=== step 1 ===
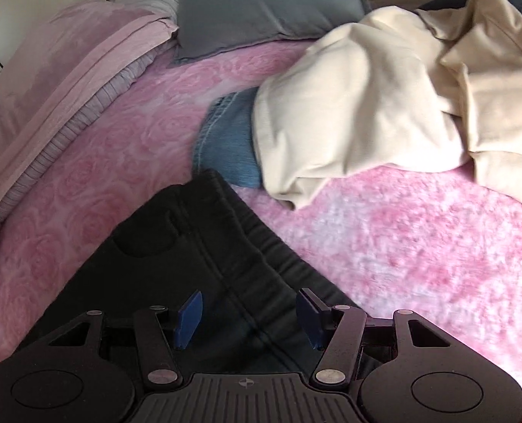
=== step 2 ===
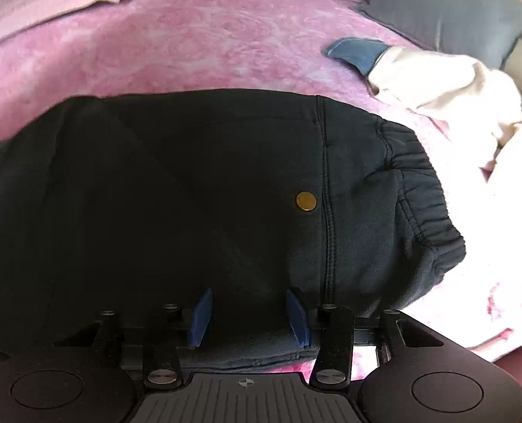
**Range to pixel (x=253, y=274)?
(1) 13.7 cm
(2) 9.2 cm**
1

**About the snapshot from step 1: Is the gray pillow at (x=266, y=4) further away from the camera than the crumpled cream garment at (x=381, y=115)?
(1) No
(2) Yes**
2

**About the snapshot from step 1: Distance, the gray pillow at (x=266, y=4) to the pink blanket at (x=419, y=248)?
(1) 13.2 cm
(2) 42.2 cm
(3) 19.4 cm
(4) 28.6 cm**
2

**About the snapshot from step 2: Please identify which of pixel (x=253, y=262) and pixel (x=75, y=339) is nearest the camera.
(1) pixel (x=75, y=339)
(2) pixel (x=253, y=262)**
1

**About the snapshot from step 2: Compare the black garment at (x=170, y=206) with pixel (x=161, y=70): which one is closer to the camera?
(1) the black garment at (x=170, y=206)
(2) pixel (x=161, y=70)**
1

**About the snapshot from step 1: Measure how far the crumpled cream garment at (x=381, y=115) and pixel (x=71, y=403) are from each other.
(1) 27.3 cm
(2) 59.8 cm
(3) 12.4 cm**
1

